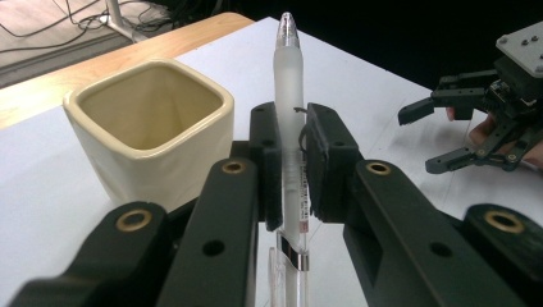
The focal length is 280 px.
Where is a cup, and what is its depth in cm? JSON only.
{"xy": [150, 115], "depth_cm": 21.7}
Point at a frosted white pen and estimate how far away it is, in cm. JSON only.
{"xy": [288, 287], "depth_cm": 9.4}
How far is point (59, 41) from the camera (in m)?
1.530
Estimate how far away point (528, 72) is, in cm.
24.1
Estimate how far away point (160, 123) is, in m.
0.224
